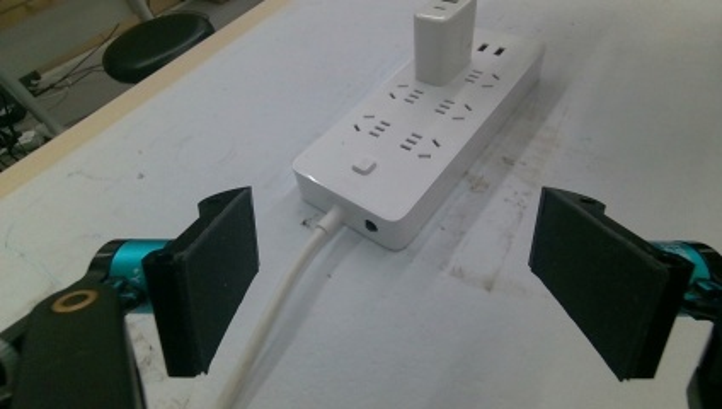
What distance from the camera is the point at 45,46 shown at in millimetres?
1467

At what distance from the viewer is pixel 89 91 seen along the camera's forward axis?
5.832 ft

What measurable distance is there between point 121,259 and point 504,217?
0.674 feet

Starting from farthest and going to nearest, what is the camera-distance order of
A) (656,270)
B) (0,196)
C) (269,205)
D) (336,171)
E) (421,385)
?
(0,196) → (269,205) → (336,171) → (421,385) → (656,270)

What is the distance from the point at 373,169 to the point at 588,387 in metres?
0.153

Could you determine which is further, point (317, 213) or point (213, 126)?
point (213, 126)

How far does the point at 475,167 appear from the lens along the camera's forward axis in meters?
0.257

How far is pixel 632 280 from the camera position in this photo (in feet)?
0.234

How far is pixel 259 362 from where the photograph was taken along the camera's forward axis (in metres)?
0.191

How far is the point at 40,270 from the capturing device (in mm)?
248

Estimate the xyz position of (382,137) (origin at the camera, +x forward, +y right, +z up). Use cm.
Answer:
(24.4, 1.4, 4.4)

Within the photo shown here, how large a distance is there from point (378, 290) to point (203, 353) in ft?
0.461

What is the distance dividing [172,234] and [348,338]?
5.75 inches

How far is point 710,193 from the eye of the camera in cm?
22.1

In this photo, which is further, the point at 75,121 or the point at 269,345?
the point at 75,121

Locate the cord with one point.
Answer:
(281, 299)

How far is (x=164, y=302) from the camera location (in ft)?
0.228

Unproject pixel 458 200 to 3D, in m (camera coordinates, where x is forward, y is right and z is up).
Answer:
(0.241, 0.064, 0.003)
